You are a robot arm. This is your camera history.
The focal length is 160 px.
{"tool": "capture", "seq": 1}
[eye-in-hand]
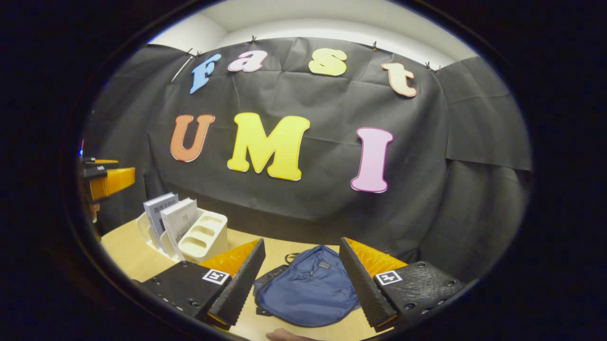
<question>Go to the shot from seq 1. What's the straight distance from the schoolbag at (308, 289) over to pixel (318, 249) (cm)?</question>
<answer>From the schoolbag at (308, 289) to pixel (318, 249) it is 19.0 cm.</answer>
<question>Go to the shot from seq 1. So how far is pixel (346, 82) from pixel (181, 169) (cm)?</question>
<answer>The real-world distance between pixel (346, 82) and pixel (181, 169) is approximately 103.0 cm.</answer>
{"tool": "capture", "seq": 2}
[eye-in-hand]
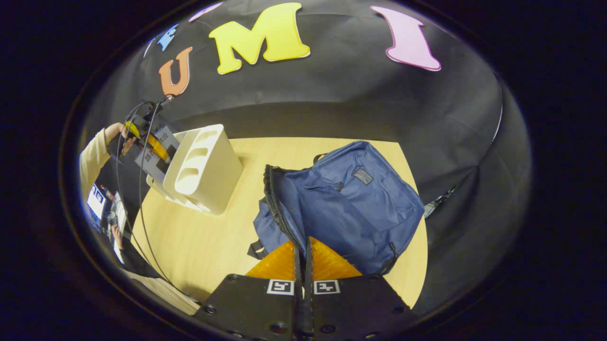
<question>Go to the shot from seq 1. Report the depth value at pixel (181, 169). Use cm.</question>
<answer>The camera depth at pixel (181, 169) is 70.2 cm.</answer>
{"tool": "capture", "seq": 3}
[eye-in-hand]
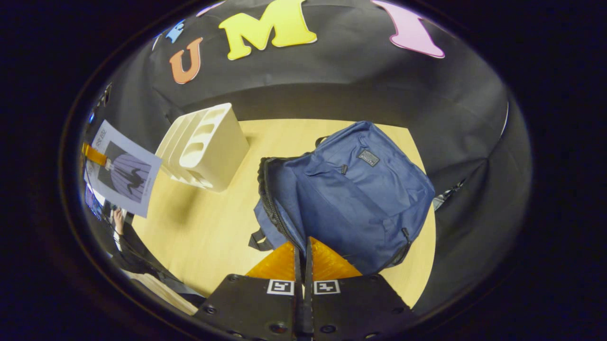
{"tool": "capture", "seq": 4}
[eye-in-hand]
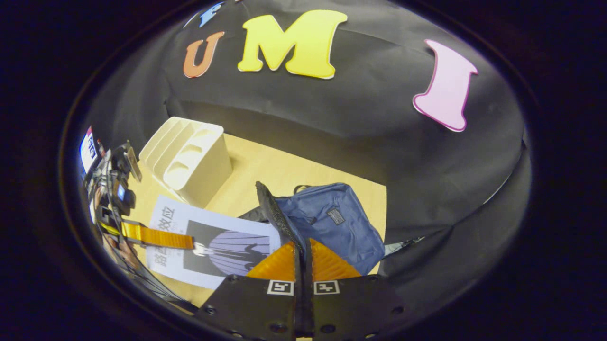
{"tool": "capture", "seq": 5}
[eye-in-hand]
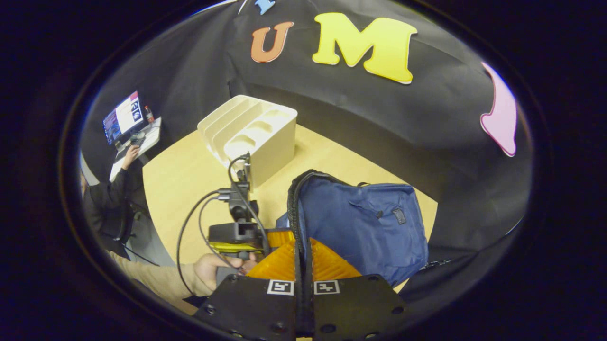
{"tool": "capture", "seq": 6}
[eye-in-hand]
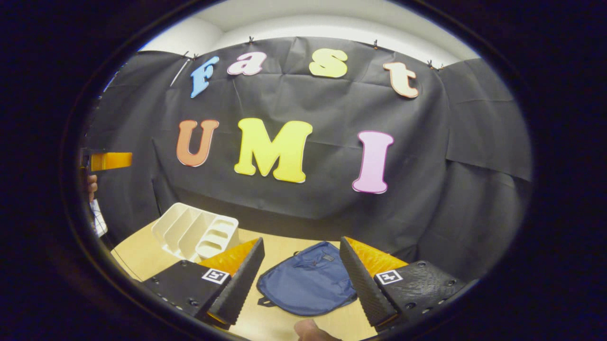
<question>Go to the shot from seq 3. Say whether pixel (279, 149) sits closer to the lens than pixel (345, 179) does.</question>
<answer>no</answer>
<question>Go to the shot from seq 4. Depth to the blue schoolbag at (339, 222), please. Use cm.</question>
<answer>From the lens, the blue schoolbag at (339, 222) is about 36.6 cm away.</answer>
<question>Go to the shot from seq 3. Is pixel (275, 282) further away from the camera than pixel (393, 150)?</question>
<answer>no</answer>
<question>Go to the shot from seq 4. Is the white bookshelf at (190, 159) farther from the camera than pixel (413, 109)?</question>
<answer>yes</answer>
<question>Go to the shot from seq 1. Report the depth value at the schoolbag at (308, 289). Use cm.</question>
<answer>The depth of the schoolbag at (308, 289) is 36.9 cm.</answer>
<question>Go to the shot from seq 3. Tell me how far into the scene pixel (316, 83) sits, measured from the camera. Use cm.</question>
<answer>Pixel (316, 83) is at a depth of 38.9 cm.</answer>
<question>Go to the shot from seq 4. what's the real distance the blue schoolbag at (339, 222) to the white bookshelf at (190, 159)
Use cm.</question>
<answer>The estimated distance from the white bookshelf at (190, 159) to the blue schoolbag at (339, 222) is 45.1 cm.</answer>
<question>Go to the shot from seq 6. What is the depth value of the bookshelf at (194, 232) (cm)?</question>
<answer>Along the camera's viewing axis, the bookshelf at (194, 232) is 51.8 cm out.</answer>
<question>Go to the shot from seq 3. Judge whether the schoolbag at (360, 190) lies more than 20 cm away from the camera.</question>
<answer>yes</answer>
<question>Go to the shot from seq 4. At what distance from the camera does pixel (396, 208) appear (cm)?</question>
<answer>The camera is separated from pixel (396, 208) by 51.8 cm.</answer>
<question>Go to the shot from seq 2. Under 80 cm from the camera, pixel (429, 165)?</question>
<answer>yes</answer>
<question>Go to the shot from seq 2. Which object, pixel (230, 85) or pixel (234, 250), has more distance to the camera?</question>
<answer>Of pixel (230, 85) and pixel (234, 250), the one farther from the camera is pixel (230, 85).</answer>
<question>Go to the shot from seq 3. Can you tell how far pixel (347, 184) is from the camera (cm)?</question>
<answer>The picture puts pixel (347, 184) at a depth of 32.1 cm.</answer>
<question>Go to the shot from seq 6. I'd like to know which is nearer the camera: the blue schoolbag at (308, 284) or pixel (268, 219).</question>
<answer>Of the blue schoolbag at (308, 284) and pixel (268, 219), the shallower in depth is the blue schoolbag at (308, 284).</answer>
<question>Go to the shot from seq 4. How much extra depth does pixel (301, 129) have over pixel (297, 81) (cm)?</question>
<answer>The camera's distance to pixel (301, 129) is greater than its distance to pixel (297, 81) by 11.4 cm.</answer>
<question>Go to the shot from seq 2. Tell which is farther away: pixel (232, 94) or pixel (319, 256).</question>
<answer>Between pixel (232, 94) and pixel (319, 256), the more distant from the lens is pixel (232, 94).</answer>
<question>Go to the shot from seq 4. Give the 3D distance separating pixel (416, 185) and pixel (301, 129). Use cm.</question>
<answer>The straight-line distance between pixel (416, 185) and pixel (301, 129) is 43.4 cm.</answer>
